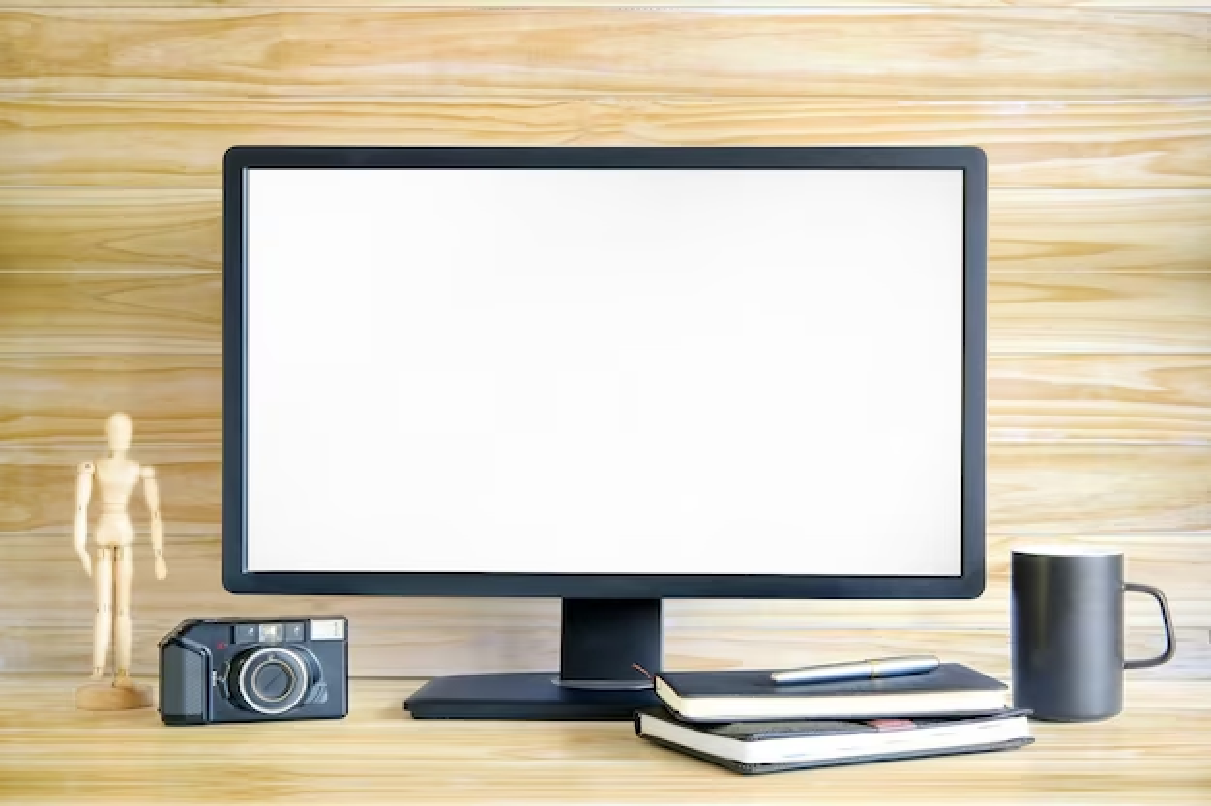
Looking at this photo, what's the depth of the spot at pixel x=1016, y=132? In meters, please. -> 1.49 meters
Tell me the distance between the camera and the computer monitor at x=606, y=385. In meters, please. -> 1.36 meters
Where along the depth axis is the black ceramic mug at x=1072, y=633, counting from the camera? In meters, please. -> 1.31 meters
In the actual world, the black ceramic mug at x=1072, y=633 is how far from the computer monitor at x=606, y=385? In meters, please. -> 0.35 meters
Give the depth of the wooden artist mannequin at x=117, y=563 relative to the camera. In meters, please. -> 1.38 meters
